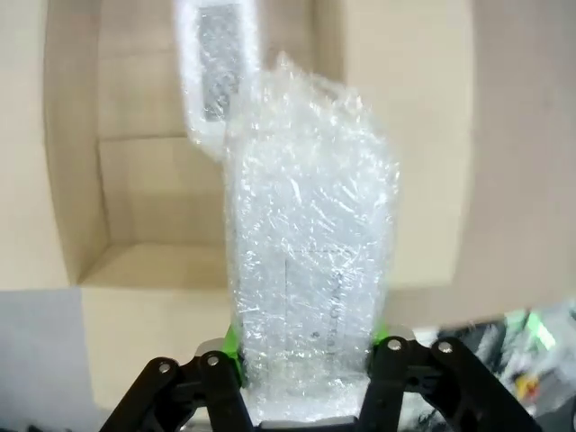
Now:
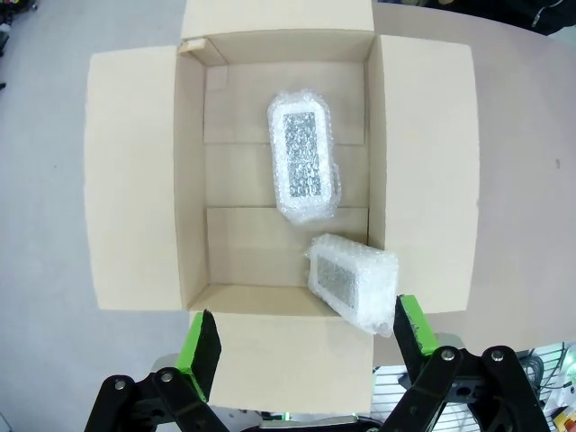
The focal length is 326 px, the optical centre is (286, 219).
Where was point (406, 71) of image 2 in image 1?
out of view
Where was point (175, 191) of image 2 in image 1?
[45, 122]
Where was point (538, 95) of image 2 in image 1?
[531, 25]
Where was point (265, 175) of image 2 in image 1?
[175, 93]
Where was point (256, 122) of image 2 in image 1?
[164, 25]
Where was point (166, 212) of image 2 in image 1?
[35, 153]
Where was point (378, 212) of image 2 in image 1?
hidden
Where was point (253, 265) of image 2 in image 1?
[162, 216]
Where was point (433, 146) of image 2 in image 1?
[414, 53]
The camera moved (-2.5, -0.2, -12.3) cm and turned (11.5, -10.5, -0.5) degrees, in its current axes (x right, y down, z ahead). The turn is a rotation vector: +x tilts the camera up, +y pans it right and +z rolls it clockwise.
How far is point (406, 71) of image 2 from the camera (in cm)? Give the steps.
Same point in image 1: out of view, so can't triangulate
Depth ~ 33.6 cm
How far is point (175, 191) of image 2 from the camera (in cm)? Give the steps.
Same point in image 1: (45, 122)
Lens distortion: too large to triangulate
Depth ~ 38.6 cm
